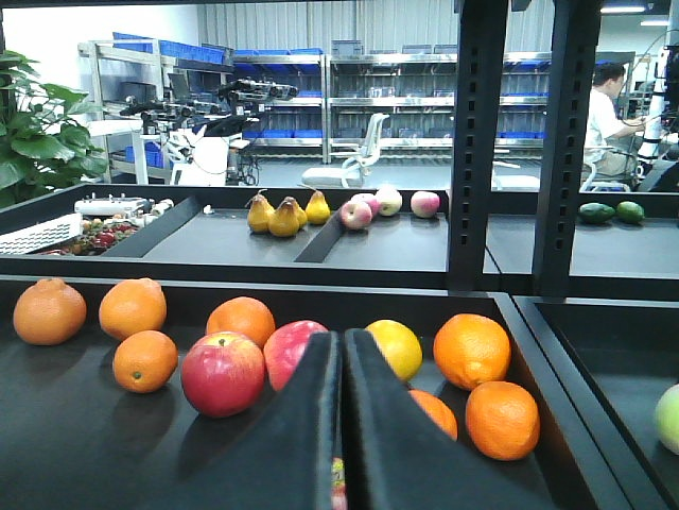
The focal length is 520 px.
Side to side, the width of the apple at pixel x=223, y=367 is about 3.6 inches.
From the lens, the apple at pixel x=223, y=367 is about 22.5 inches away.
